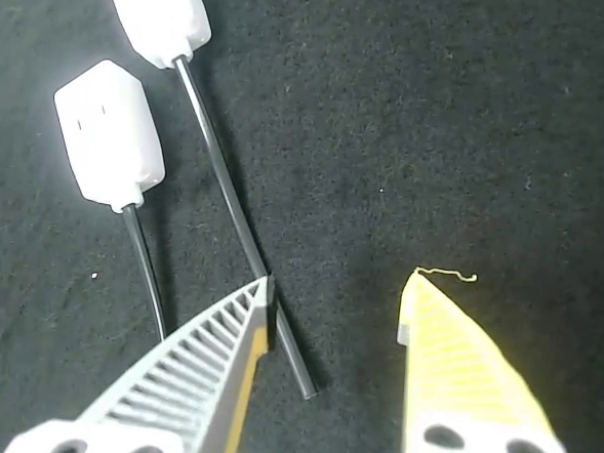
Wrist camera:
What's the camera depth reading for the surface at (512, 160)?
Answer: 14.4 centimetres
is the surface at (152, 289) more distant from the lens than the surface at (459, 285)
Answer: yes
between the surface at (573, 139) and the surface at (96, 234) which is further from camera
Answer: the surface at (96, 234)
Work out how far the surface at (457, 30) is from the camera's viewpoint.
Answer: 15.7 centimetres
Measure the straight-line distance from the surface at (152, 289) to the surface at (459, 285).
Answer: 10.6 centimetres
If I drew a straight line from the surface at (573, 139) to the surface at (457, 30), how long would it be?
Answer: 5.2 centimetres
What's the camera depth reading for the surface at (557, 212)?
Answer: 13.8 centimetres
